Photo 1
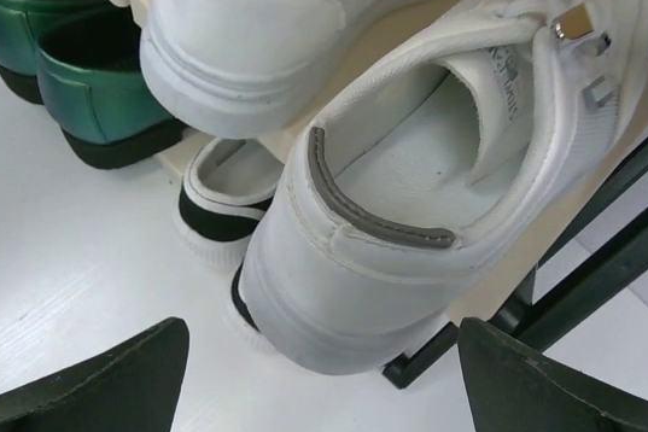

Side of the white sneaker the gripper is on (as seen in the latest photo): left
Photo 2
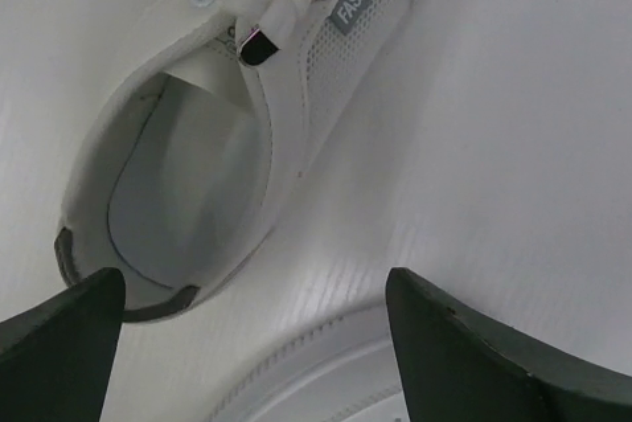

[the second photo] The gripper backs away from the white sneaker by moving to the right.
